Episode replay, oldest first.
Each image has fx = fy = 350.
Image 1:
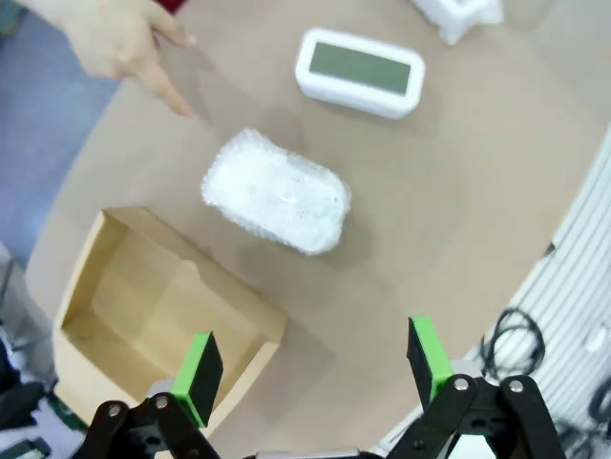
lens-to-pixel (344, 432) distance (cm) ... 43.8
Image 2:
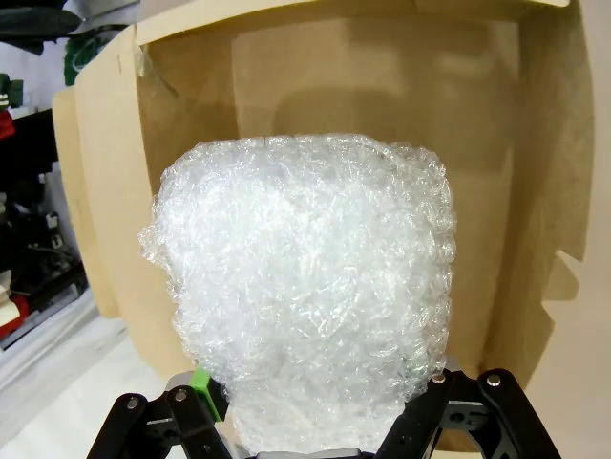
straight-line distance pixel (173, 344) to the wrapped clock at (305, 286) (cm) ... 15.5
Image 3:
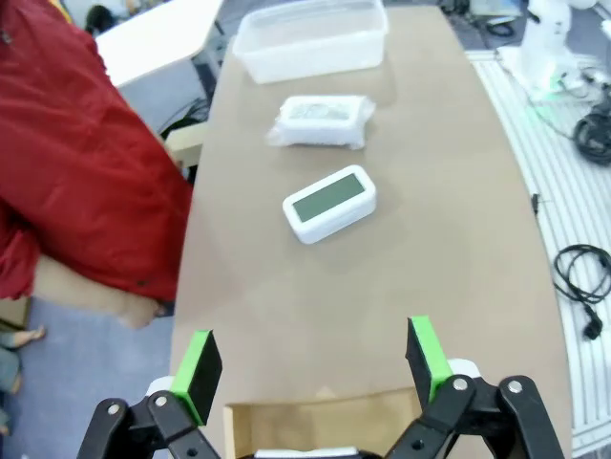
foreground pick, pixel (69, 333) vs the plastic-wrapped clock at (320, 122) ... plastic-wrapped clock at (320, 122)
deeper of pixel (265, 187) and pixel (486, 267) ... pixel (265, 187)
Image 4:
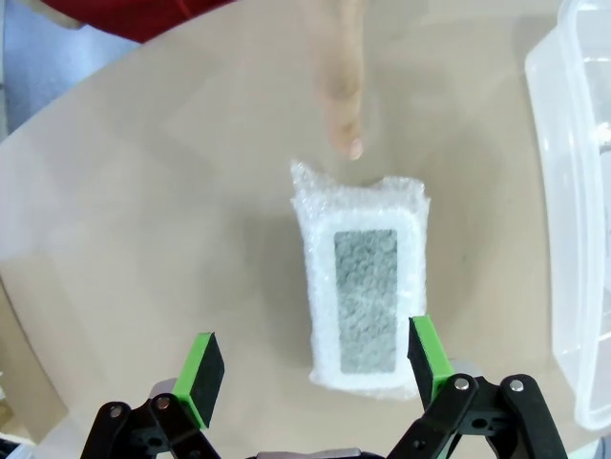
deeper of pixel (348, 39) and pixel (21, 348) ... pixel (21, 348)
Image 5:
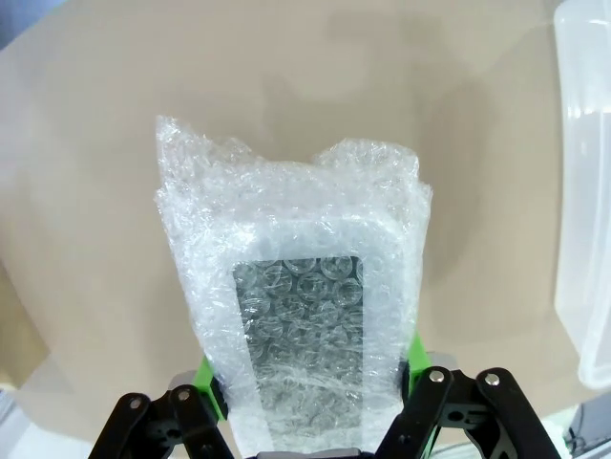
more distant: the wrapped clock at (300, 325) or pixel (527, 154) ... pixel (527, 154)
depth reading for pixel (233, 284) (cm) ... 10.2
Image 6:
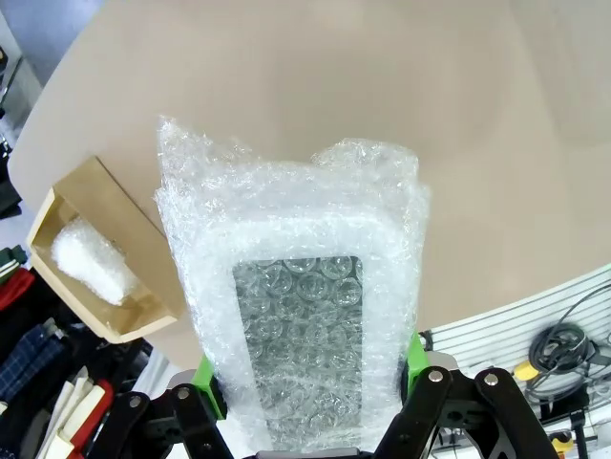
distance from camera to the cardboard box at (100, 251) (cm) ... 46.2
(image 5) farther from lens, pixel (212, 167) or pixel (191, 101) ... pixel (191, 101)
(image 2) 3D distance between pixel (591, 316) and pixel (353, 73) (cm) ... 23.4
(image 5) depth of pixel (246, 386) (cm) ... 11.6
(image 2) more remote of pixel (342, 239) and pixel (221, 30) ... pixel (221, 30)
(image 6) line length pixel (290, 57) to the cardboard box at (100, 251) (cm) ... 39.0
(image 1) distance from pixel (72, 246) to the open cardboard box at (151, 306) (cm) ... 16.2
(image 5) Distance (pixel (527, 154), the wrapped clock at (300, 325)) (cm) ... 23.5
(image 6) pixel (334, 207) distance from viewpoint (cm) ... 9.7
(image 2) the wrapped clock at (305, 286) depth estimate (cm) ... 8.6
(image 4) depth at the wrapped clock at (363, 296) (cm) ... 22.7
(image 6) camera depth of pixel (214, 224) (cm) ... 9.7
